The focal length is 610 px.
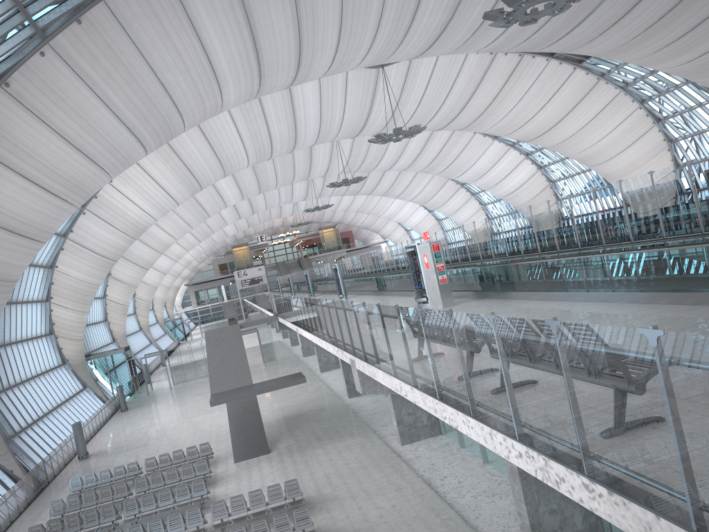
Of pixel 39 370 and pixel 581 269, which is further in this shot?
pixel 39 370

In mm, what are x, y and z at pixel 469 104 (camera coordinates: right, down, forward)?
(8847, -12482, 47404)

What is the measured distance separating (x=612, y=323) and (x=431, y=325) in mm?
3999

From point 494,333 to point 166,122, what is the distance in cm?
2520

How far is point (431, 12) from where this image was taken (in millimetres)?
28330

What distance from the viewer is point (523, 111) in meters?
48.8

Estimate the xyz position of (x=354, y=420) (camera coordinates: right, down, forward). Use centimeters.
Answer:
(2, 672, 2679)

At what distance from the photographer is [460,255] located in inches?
871

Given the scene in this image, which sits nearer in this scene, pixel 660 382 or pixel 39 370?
pixel 660 382

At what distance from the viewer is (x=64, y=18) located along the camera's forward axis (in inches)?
801

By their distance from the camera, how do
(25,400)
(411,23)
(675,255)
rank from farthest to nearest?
1. (25,400)
2. (411,23)
3. (675,255)

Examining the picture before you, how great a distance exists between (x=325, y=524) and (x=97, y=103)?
1746 centimetres

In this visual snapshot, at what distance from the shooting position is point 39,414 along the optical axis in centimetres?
3377

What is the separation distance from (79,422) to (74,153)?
47.6 ft

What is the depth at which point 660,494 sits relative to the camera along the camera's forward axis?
130 inches

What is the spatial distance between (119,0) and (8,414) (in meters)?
20.7

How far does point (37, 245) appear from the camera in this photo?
27316 millimetres

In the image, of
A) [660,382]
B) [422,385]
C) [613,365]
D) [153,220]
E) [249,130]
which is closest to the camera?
[660,382]

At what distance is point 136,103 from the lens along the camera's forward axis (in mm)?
24763

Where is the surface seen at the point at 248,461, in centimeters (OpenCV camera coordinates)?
(-413, 765, 2401)

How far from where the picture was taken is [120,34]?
21940 millimetres

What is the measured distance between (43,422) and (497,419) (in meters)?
33.8
